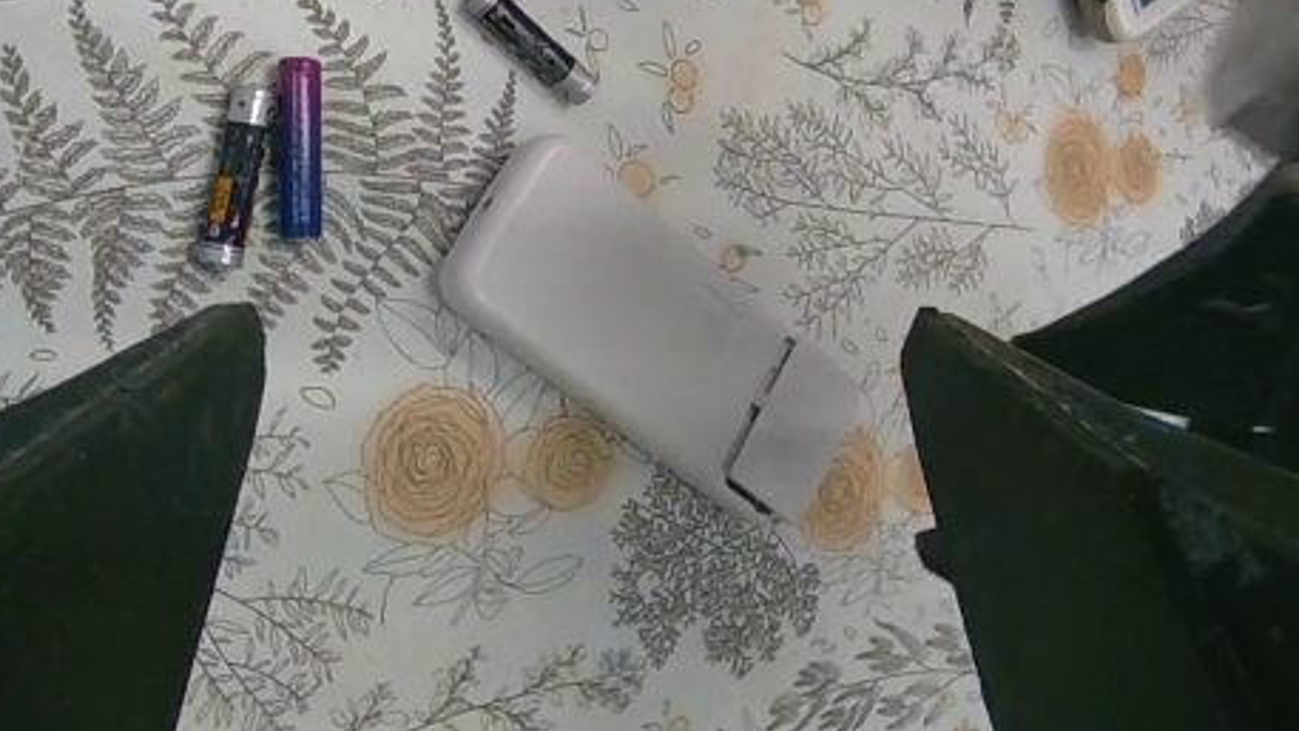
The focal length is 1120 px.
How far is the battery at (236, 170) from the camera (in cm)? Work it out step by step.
Actual size ≈ 4.2 cm
Opposite edges: (215, 267), (256, 87)
Apparent size = √((256 − 215)² + (267 − 87)²) = 185 px
Depth = focal length × actual size / apparent size = 1120 × 4.2 / 185 = 25.4 cm
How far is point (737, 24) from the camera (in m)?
0.35
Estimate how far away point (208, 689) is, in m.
0.26
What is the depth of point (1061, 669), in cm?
10.1
